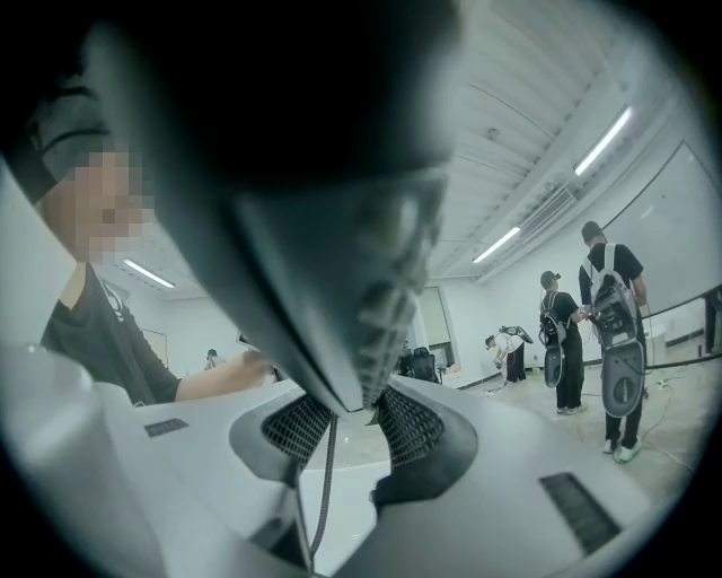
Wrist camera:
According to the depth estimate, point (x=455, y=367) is 3.5 metres from the camera.
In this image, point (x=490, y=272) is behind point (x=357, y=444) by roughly 1.8 metres.
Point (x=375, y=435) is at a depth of 2.0 metres.
